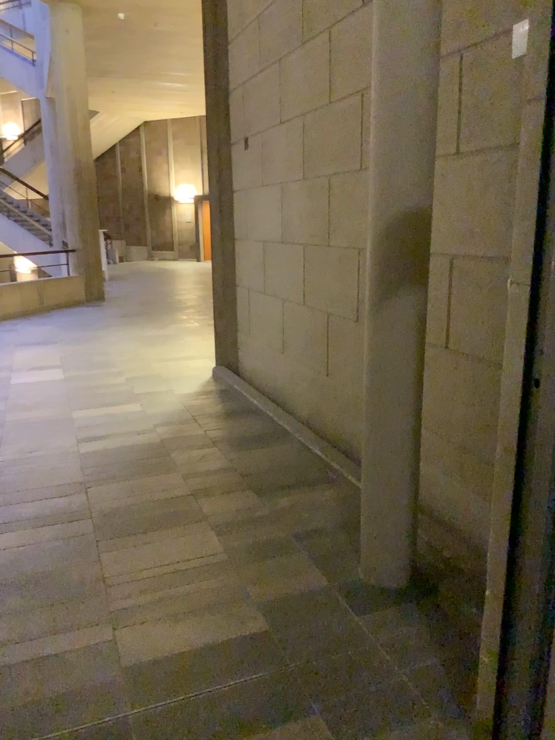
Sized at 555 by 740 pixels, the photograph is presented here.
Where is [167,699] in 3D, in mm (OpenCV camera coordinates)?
(-318, 989, 1803)

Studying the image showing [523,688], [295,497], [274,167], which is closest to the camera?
[523,688]

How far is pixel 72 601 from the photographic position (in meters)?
2.28

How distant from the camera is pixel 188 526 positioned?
2850mm

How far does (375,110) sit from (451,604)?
1715 mm

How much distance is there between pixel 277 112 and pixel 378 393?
2.72 meters

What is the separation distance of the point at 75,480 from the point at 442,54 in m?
2.70

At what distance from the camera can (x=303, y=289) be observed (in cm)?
400

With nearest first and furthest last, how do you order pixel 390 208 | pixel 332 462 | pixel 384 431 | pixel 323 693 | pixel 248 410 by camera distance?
1. pixel 323 693
2. pixel 390 208
3. pixel 384 431
4. pixel 332 462
5. pixel 248 410

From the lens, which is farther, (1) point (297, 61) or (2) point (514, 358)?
(1) point (297, 61)

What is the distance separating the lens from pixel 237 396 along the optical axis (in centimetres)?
493

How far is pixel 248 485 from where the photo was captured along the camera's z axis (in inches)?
130

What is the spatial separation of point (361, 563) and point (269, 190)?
2.92 m

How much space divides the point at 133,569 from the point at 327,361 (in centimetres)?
178

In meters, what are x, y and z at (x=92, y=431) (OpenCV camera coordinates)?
(-1.24, 0.46, 4.14)

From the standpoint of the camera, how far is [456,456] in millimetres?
2668

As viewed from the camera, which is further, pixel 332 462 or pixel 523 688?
pixel 332 462

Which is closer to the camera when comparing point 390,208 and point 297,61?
point 390,208

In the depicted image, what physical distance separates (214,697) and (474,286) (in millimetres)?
1733

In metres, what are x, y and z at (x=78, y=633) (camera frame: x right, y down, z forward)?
(-0.68, 0.93, 2.11)

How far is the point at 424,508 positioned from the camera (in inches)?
107

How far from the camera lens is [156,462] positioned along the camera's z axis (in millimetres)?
3613

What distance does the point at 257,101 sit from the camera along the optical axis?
459cm
